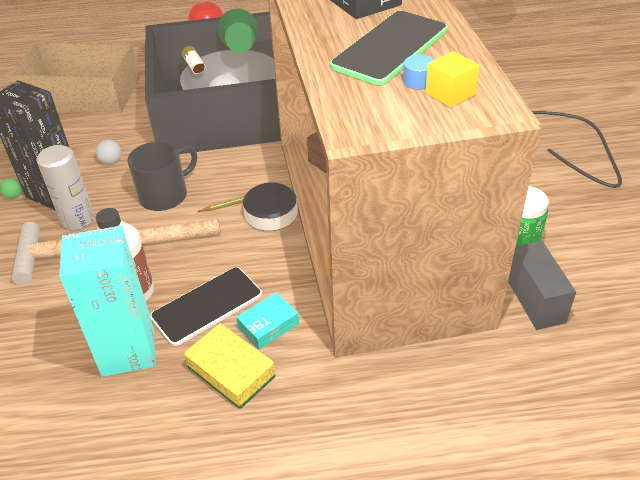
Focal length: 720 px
Between the can at (270, 206) and the battery at (193, 59), which is at greater depth?

The farther one is the battery.

From where the camera stands, is point (387, 220) or the hammer at (52, 248) closer?

Point (387, 220), it seems.

Does point (107, 162) lie farther from the camera than the phone at (205, 306)? (yes/no)

Yes.

I need to know which is nearer the camera, point (528, 235) or point (122, 53).

Closer: point (528, 235)

Calculate the distance from the battery at (193, 59) to the can at (270, 206).

approx 38.4 centimetres

